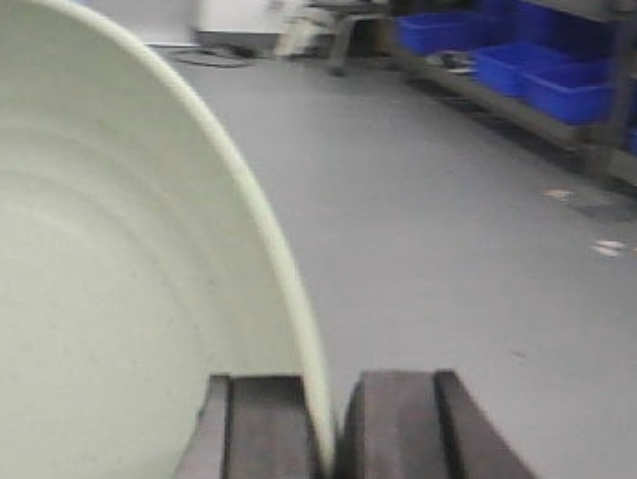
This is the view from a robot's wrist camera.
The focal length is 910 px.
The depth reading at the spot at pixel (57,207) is 0.215m.
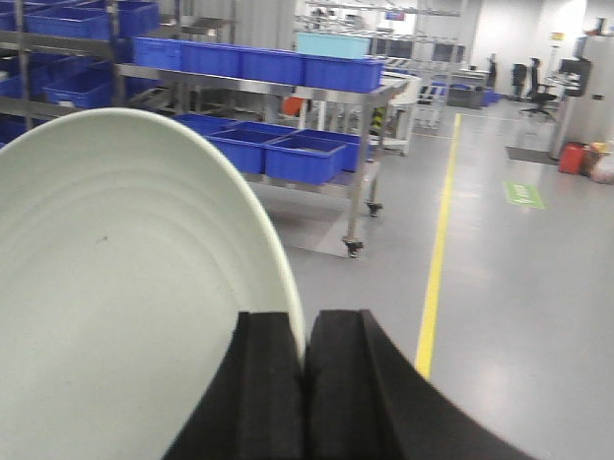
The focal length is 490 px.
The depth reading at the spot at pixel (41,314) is 0.189m.
